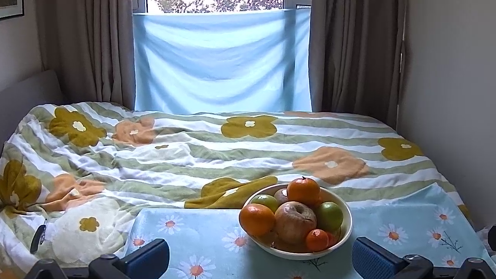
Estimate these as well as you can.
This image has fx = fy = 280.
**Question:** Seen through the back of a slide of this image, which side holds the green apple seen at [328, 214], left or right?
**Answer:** left

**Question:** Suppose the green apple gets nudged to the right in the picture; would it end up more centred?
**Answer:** no

